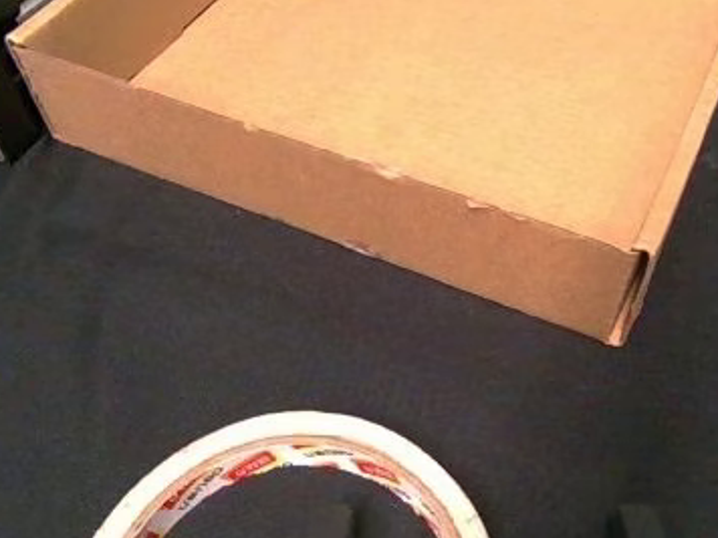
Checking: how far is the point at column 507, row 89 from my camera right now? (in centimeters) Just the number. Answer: 28.2
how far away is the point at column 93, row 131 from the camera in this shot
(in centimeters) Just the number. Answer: 26.5
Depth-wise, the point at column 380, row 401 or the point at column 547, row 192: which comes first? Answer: point at column 380, row 401
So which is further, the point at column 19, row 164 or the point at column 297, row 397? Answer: point at column 19, row 164
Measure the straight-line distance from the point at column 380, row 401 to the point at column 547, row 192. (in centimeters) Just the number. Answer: 9.2
